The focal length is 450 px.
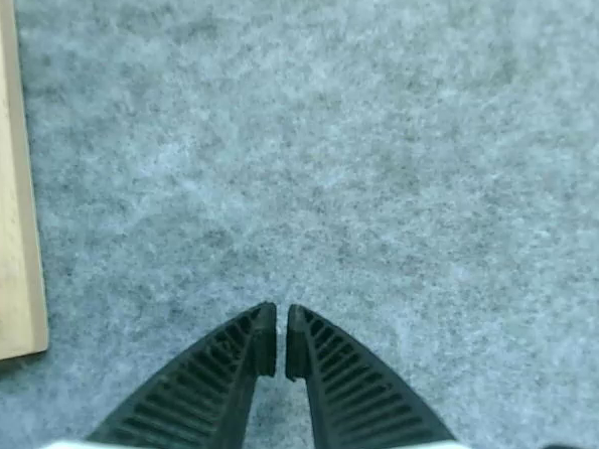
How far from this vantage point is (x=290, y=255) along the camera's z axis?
0.135m

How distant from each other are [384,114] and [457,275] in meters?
0.054

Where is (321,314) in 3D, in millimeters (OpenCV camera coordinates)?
(7, 27, 133)

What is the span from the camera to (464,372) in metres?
0.130

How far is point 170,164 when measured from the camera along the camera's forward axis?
0.456ft

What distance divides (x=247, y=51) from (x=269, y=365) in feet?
0.314

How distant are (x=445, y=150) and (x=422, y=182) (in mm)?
12

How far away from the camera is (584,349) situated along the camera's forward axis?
0.131m

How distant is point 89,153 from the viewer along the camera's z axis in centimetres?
14.1

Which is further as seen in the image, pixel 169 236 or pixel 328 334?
pixel 169 236

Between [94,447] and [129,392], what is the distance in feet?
0.187

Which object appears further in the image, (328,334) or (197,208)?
(197,208)

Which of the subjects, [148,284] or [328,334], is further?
[148,284]

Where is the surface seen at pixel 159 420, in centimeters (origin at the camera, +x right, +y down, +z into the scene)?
(-2.6, 3.7, 8.5)

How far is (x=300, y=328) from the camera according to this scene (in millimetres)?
110

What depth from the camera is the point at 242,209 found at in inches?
5.38

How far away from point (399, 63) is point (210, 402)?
0.369 ft

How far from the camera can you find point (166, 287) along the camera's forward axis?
133 mm

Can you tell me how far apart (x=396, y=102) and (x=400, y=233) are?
41 mm

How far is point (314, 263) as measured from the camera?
0.135 meters

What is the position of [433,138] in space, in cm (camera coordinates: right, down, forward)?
(4.1, -2.7, 14.0)
